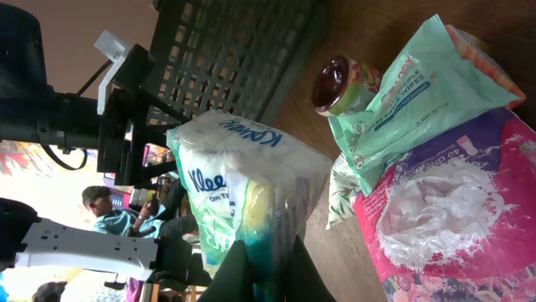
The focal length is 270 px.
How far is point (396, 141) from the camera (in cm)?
19.7
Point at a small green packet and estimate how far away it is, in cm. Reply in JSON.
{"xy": [438, 92], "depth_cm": 17.6}
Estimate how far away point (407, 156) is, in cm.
21.1
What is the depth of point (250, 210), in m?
0.078
